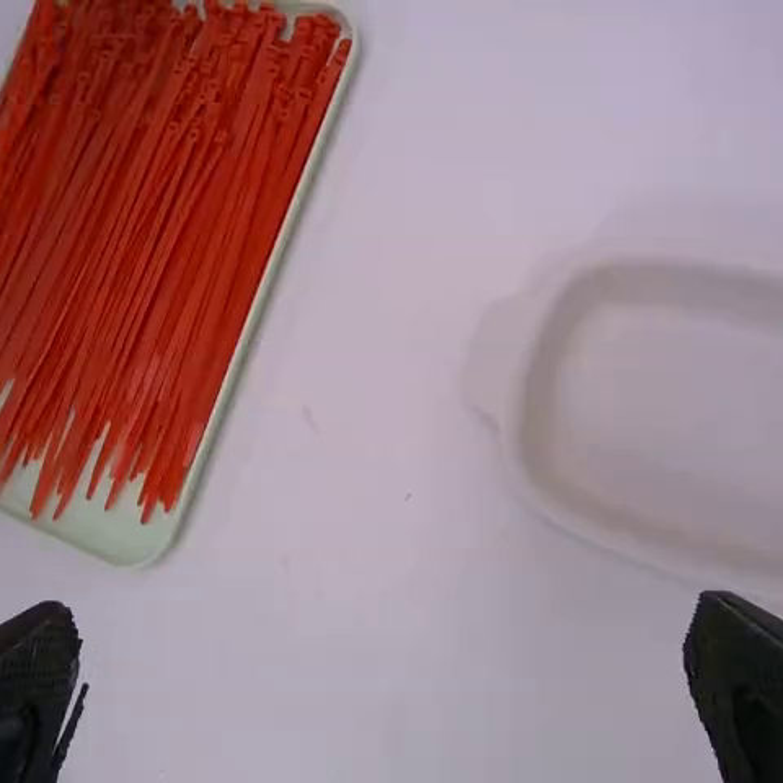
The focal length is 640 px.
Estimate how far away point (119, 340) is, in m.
0.405
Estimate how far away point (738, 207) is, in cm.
33.7
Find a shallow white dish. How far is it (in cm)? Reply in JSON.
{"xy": [695, 415], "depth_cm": 32.1}
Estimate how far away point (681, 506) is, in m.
0.315
